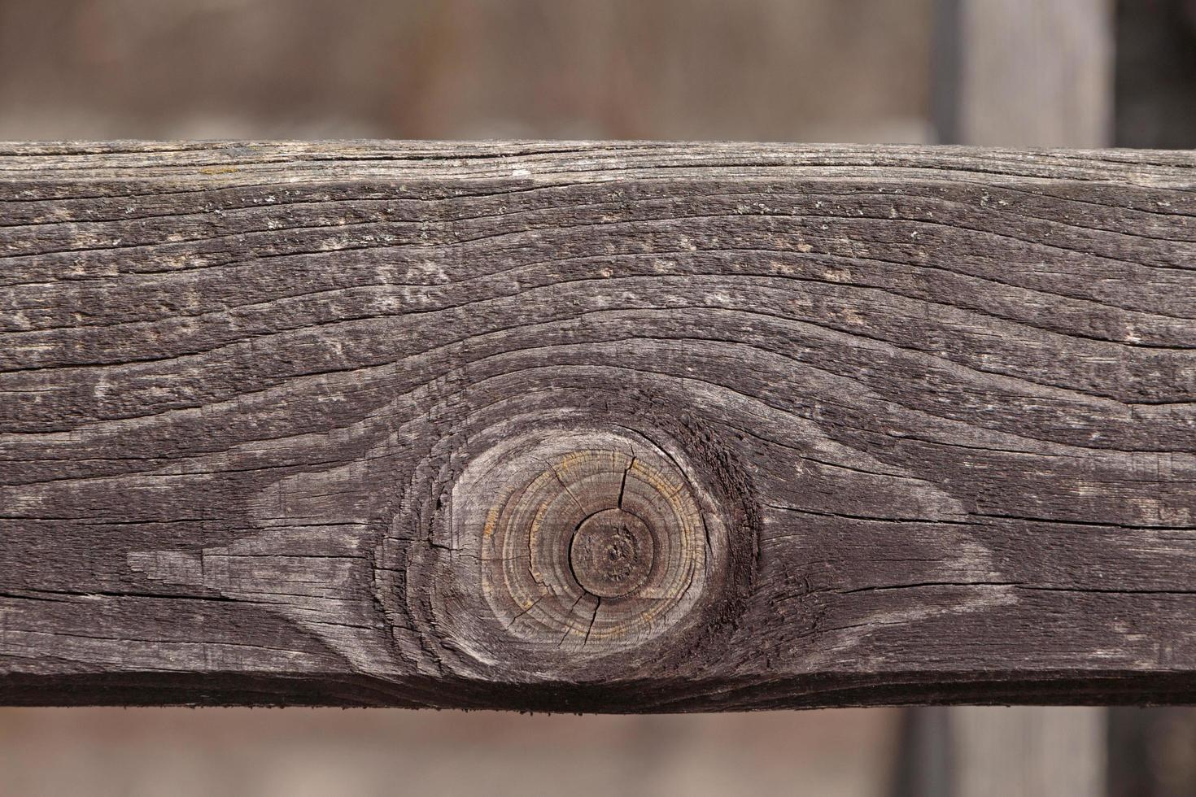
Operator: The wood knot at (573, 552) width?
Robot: 5.1cm.
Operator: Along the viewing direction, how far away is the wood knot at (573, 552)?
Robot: 23.8cm.
